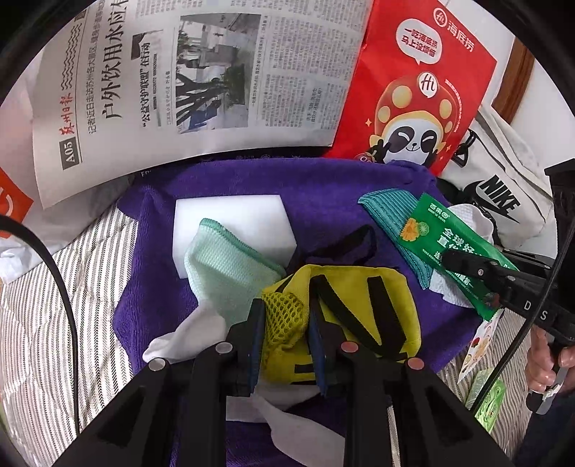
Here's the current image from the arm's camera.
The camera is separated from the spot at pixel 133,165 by 123 mm.
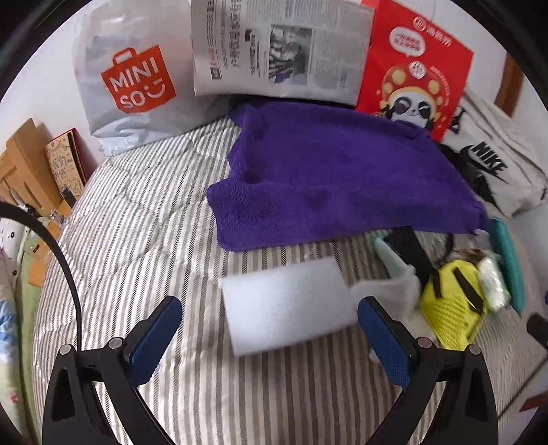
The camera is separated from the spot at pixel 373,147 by 277 mm.
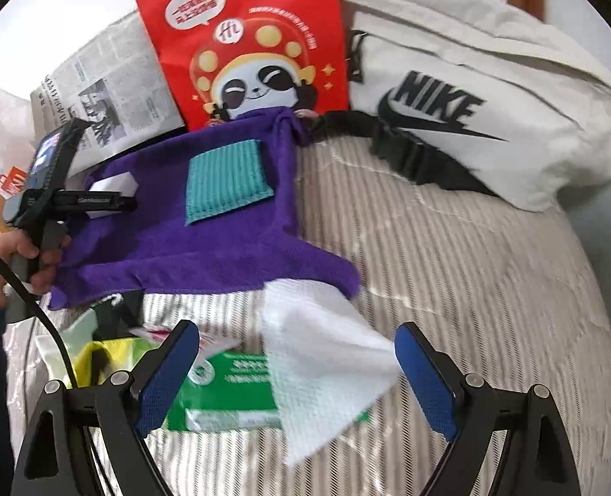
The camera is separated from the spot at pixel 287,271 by 192 mm.
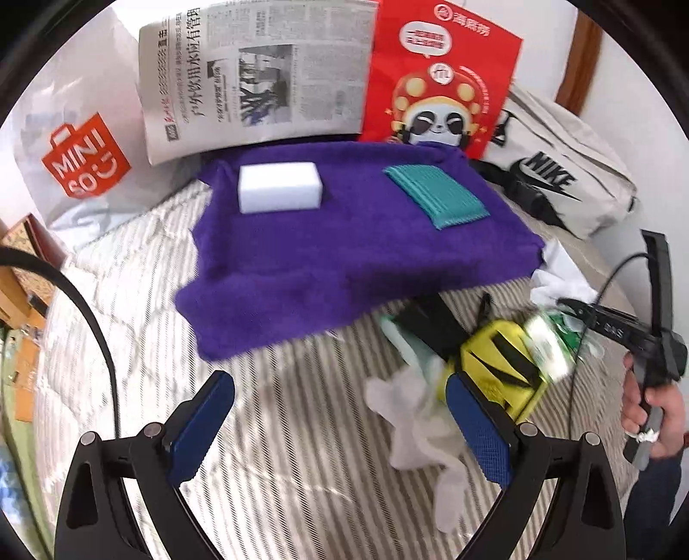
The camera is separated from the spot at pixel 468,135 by 323 mm.
